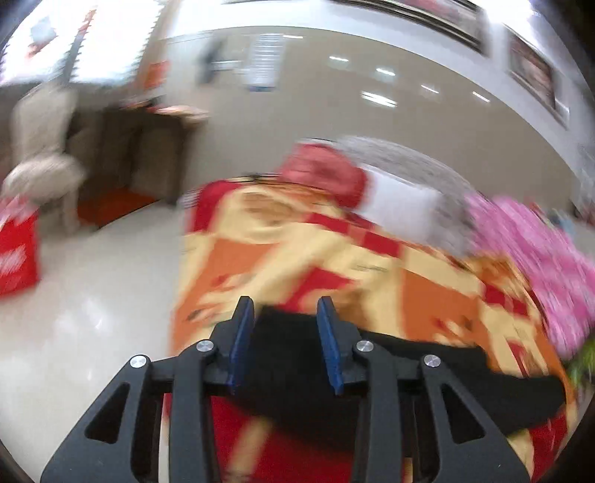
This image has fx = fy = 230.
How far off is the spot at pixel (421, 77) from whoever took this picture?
approx. 102.3 cm

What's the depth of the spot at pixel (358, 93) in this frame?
approx. 119.6 cm

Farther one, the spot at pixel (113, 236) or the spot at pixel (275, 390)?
the spot at pixel (113, 236)

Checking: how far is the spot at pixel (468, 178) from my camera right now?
approx. 109.7 cm

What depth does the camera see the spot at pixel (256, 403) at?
approx. 13.5 cm

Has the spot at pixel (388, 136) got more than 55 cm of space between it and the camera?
yes

